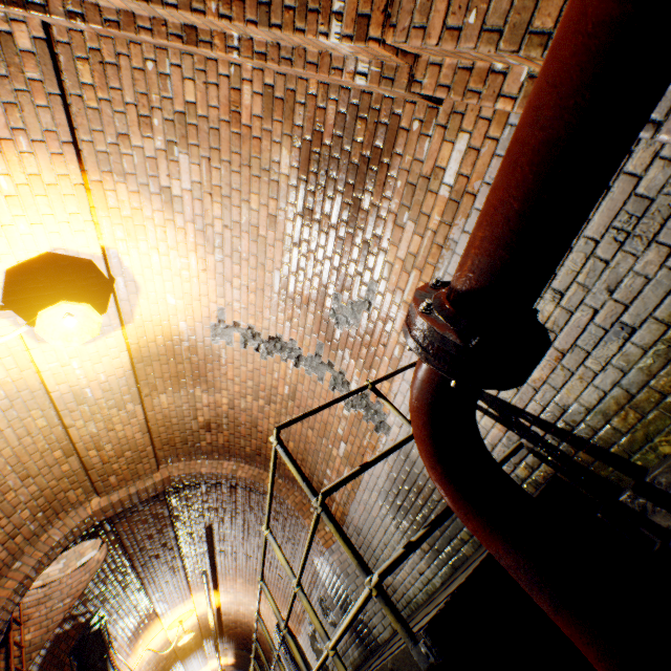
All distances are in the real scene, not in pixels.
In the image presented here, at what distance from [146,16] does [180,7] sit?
0.43 meters

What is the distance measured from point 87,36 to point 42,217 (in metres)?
1.41

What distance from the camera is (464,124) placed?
2068 mm

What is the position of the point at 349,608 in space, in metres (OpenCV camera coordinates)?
(0.23, 4.52, 5.55)

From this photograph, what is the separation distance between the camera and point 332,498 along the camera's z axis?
4.89 meters

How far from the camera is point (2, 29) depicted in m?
2.17

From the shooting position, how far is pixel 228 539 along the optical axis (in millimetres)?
7824

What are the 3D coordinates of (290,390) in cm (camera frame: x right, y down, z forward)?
(-60, 74, 450)

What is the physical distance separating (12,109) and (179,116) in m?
1.11

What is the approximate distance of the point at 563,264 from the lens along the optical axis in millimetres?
1879

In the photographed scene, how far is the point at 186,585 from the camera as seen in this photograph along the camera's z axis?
8.60 meters

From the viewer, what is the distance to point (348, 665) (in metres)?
6.31

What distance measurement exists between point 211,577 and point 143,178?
1016cm

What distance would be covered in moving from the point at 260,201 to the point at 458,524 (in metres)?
3.54

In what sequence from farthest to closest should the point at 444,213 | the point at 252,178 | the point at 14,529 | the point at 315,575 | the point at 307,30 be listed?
the point at 315,575 > the point at 14,529 > the point at 252,178 > the point at 444,213 > the point at 307,30

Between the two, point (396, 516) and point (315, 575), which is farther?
point (315, 575)

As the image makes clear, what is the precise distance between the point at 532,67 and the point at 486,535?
1.81 metres

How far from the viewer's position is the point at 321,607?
21.2 feet

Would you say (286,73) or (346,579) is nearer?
(286,73)

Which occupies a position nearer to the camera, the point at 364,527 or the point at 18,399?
the point at 18,399

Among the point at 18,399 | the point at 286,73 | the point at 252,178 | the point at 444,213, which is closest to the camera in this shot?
the point at 444,213

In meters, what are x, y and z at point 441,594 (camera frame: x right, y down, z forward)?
(0.68, 1.66, 2.15)

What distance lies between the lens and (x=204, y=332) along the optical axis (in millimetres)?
4223
